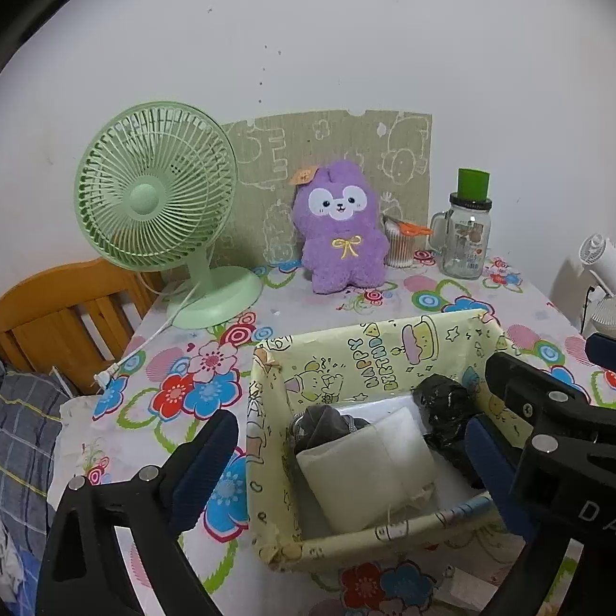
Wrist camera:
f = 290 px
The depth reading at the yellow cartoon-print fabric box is 24cm.
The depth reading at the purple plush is 41cm.
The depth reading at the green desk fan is 23cm.
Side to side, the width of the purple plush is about 12cm.
